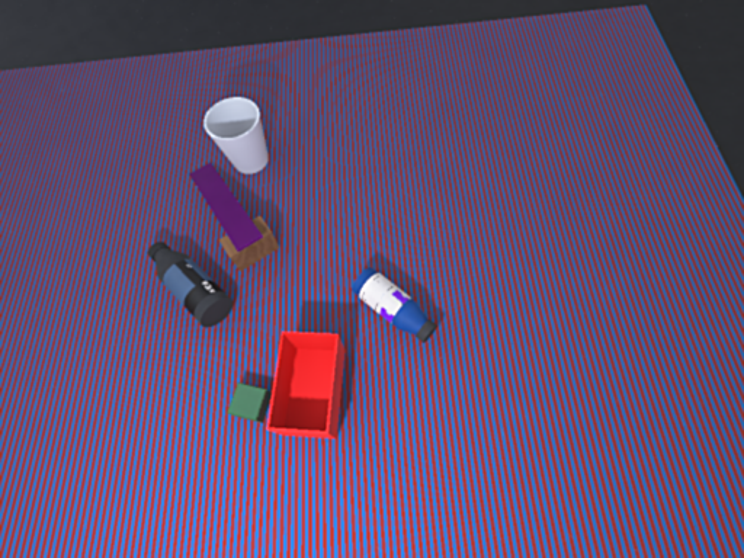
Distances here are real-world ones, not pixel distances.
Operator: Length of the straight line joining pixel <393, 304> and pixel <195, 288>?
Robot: 27.4 cm
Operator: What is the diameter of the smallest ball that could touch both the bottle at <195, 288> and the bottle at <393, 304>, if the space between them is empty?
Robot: 17.1 cm
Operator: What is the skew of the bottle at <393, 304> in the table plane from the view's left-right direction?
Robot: 42°
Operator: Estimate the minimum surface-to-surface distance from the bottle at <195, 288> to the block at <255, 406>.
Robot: 10.0 cm
